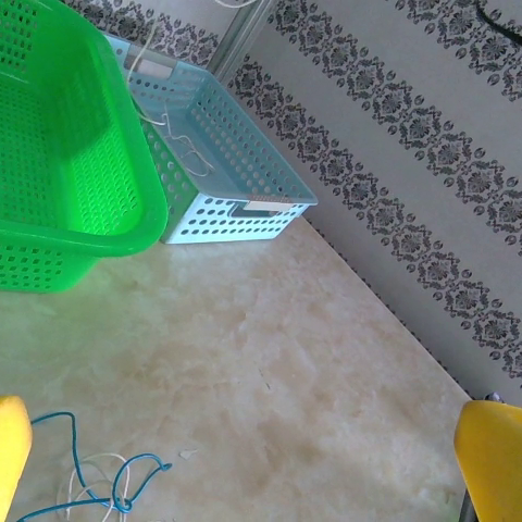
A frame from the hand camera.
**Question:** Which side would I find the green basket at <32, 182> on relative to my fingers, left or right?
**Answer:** Left.

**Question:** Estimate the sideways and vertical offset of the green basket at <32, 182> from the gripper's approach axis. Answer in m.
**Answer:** Left 0.194 metres, down 0.032 metres.

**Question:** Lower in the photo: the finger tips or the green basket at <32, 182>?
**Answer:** The finger tips.

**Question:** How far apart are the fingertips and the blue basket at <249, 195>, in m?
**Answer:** 0.361 metres.

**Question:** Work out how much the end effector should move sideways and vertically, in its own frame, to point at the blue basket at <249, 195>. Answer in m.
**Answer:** Right 0.008 metres, down 0.057 metres.

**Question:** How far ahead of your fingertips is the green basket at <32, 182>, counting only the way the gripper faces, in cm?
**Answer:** 31.6 centimetres.

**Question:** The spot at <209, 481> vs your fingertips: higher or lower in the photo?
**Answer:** Lower.

